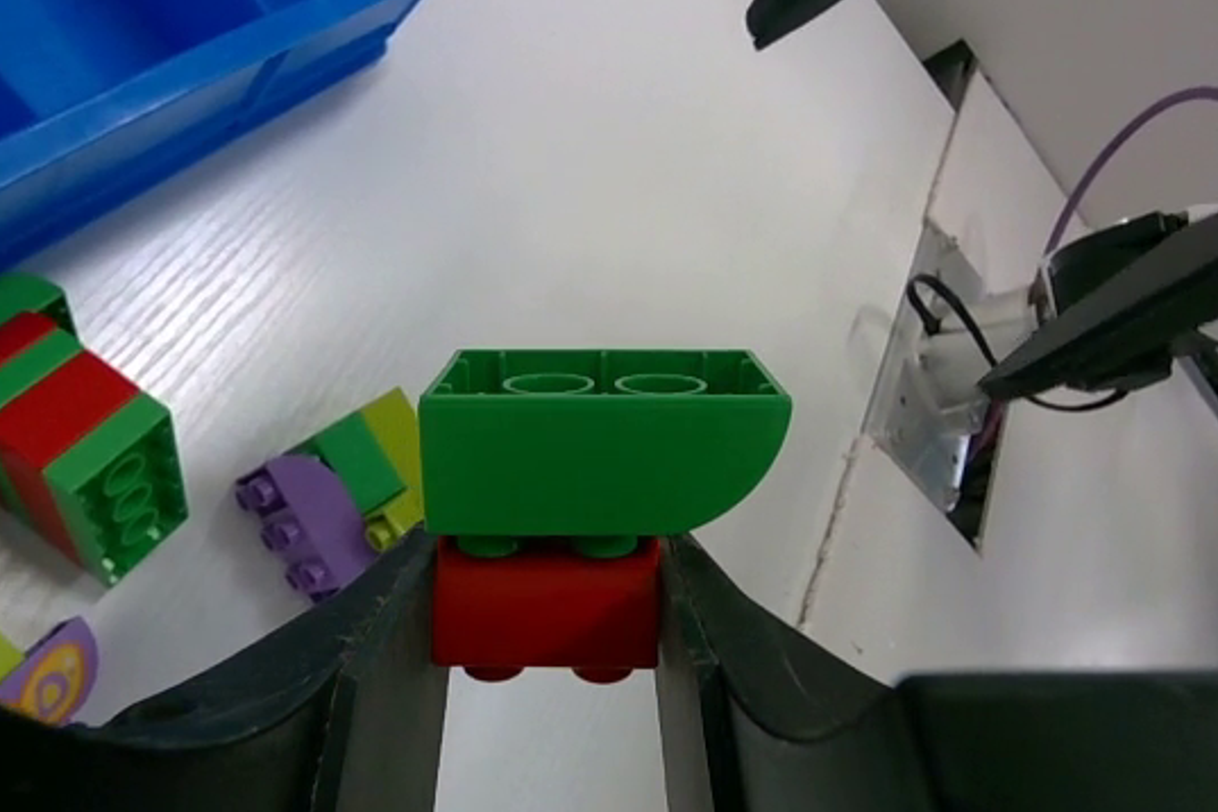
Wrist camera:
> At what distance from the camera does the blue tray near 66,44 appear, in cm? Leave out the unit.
29.7
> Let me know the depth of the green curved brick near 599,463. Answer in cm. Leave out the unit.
11.5
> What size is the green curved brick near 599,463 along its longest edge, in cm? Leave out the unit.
4.6
